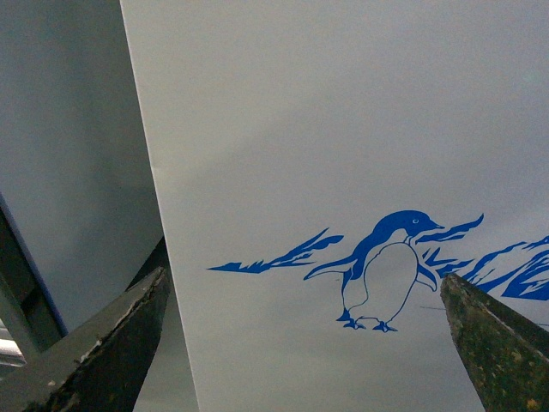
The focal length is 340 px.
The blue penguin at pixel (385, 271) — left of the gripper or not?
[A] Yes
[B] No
B
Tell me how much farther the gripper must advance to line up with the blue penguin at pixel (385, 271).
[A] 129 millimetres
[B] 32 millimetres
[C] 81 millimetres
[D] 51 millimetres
A
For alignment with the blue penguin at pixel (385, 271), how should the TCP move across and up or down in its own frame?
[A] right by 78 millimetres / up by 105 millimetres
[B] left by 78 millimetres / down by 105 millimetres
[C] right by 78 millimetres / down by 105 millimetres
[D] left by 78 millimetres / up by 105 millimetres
C
